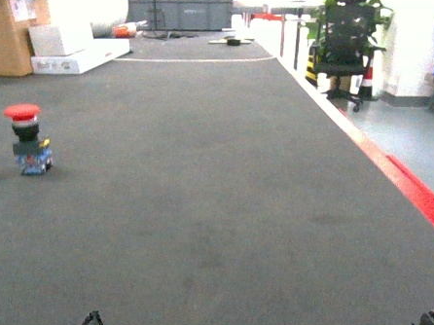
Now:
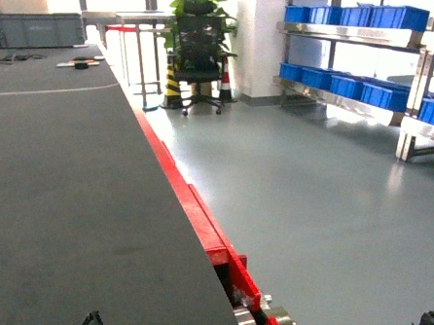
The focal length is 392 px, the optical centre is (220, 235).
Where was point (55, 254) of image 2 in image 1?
[235, 210]
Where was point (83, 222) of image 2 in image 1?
[262, 180]
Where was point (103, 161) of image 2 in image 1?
[273, 122]
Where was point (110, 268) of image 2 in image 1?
[310, 237]
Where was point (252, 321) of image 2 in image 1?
out of view
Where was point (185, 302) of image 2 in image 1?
out of view
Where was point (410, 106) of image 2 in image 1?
out of view
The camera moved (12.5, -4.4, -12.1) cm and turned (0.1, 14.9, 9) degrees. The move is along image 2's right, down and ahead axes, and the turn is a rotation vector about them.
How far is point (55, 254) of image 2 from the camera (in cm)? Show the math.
Same point in image 1: (235, 210)
Lens distortion: small
With the camera's turn undone = (235, 210) rotated by (-0.1, -14.9, -9) degrees = (128, 216)
Disparity in x = 128 − 55 = 73 px
Pixels from centre = 128 − 220 = -92 px
Depth = (focal length × move right − pixels from centre × move ahead) ÷ disparity = (392 × 12.5 − (-92) × (-12.1)) ÷ 73 = (4900 − 1113.2) ÷ 73 = 3786.8 ÷ 73 = 51.9 cm
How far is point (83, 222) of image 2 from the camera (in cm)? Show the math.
Same point in image 1: (262, 180)
Lens distortion: small
With the camera's turn undone = (262, 180) rotated by (-0.1, -14.9, -9) degrees = (151, 182)
Disparity in x = 151 − 83 = 68 px
Pixels from centre = 151 − 220 = -69 px
Depth = (focal length × move right − pixels from centre × move ahead) ÷ disparity = (392 × 12.5 − (-69) × (-12.1)) ÷ 68 = (4900 − 834.9) ÷ 68 = 4065.1 ÷ 68 = 59.8 cm
